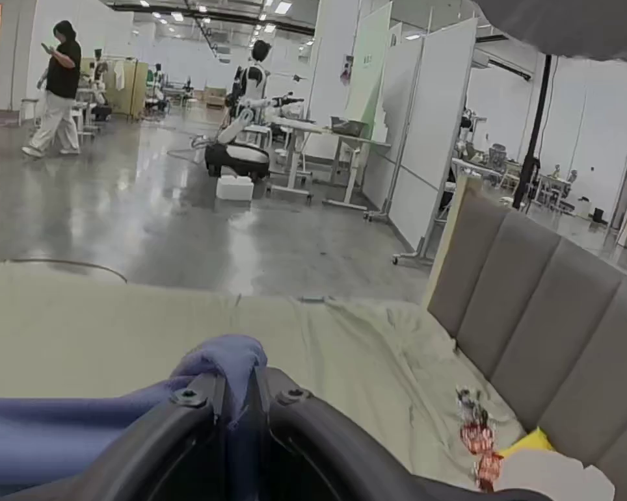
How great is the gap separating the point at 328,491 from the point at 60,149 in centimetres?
507.6

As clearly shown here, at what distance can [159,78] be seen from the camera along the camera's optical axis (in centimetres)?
597.4

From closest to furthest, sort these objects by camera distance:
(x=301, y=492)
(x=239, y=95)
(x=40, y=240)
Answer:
1. (x=301, y=492)
2. (x=40, y=240)
3. (x=239, y=95)

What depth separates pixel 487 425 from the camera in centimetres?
61.9

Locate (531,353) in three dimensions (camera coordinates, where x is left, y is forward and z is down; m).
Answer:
(-0.434, 0.644, 0.207)

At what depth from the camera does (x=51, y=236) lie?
6.054 feet

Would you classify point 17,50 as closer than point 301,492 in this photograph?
No

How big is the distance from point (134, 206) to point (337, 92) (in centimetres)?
381.6

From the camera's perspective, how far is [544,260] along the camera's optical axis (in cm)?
64.7

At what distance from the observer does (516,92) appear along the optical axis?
745.2 centimetres

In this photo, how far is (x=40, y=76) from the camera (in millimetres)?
4806

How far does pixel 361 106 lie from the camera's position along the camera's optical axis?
3.592m

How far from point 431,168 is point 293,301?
6.787 feet

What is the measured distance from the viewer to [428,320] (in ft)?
3.145

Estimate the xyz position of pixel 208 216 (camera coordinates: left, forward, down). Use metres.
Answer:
(0.808, 2.762, -0.262)

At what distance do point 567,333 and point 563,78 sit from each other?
8.381m

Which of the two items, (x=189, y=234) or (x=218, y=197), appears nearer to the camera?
(x=189, y=234)

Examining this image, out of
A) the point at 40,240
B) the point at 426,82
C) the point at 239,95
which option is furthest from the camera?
the point at 239,95

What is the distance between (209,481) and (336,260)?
2.415 metres

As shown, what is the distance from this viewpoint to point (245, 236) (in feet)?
8.354

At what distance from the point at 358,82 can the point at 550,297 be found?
368.4 cm

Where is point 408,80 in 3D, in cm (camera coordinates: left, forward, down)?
(-93.2, 314.1, -154.1)

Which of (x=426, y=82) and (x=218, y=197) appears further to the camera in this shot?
(x=218, y=197)
